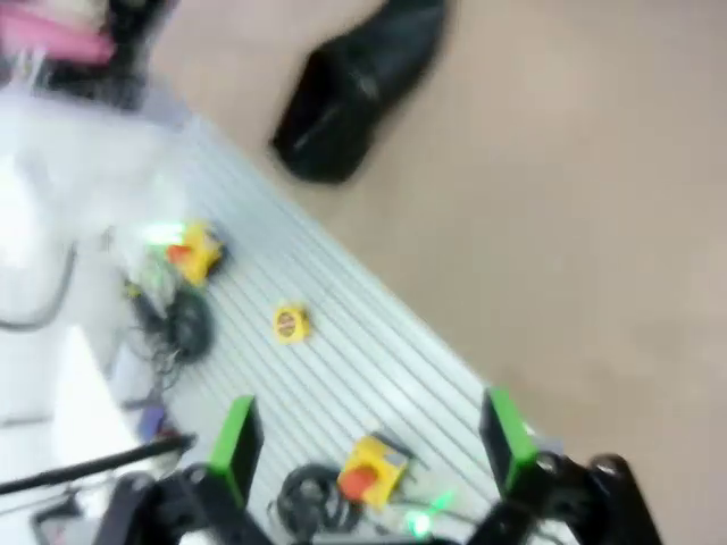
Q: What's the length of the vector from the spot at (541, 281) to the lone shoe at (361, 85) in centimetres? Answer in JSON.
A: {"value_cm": 24.5}
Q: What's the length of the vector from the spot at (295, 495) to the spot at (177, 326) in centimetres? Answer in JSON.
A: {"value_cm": 41.0}
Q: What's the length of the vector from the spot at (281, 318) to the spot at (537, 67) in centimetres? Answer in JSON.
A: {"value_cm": 51.6}
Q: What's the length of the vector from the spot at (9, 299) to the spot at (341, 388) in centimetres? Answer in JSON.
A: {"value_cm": 156.4}
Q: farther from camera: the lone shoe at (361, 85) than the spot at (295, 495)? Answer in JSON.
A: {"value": false}
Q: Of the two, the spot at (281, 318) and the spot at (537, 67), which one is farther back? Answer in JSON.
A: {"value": "spot at (281, 318)"}
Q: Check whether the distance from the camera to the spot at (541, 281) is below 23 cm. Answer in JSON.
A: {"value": false}
